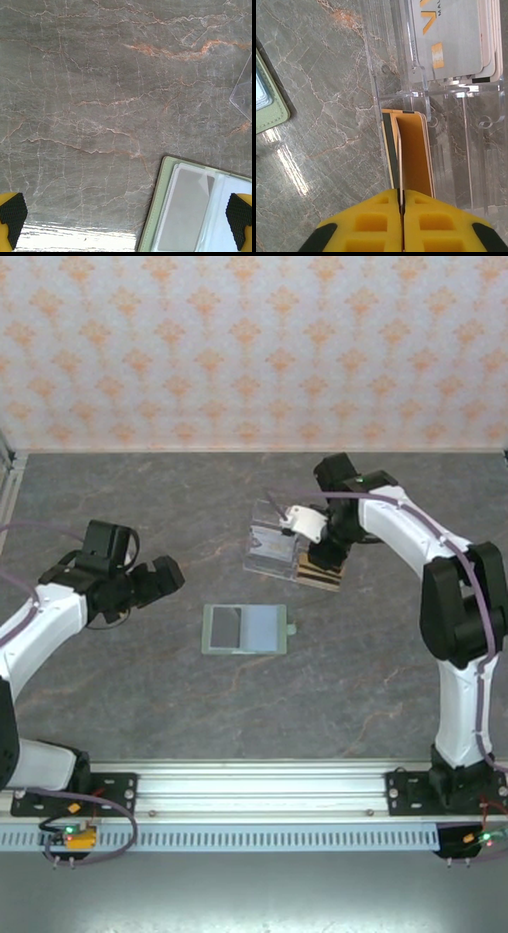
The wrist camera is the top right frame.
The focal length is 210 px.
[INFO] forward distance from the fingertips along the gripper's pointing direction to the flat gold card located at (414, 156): 2.0 centimetres.
